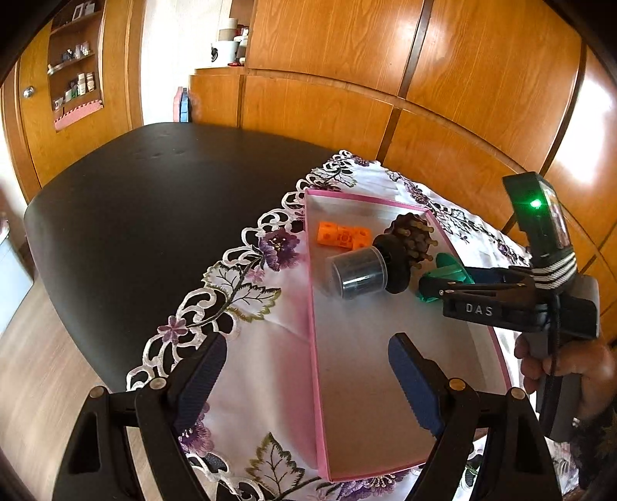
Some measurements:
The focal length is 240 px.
- Length of the straight line joining the point at column 147, row 127 and the point at column 373, row 399?
A) 505 millimeters
B) 871 millimeters
C) 293 millimeters
D) 170 millimeters
- B
- Out of the point at column 154, row 120 and the point at column 373, row 399, which is closer in?
A) the point at column 154, row 120
B) the point at column 373, row 399
- B
- Judging by depth only, is the point at column 147, row 127 nearer to the viewer than the point at column 157, row 225?
A) Yes
B) No
- B
- Which is the more distant of the point at column 127, row 315 and the point at column 276, row 150?
A) the point at column 276, row 150
B) the point at column 127, row 315
- A
- What's the spatial distance between the point at column 127, row 315 and the point at column 154, row 120?
A) 3570 millimeters
B) 1706 millimeters
- B
- Let me know the depth of the point at column 250, row 310.
A) 134 millimeters
B) 199 millimeters
- B
- Distance, the point at column 157, row 225 to the point at column 276, row 150?
A) 294 millimeters
B) 186 millimeters
- A
